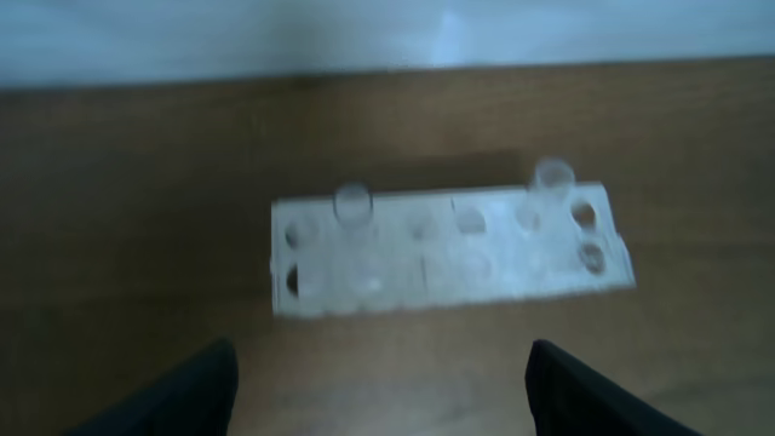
Projected onto the approach axis, the distance from the fingertips to the white test tube rack located at (447, 260) comes to 100 mm.
For the fingers to line up with the white test tube rack located at (447, 260), the hand should shift 28 mm right.
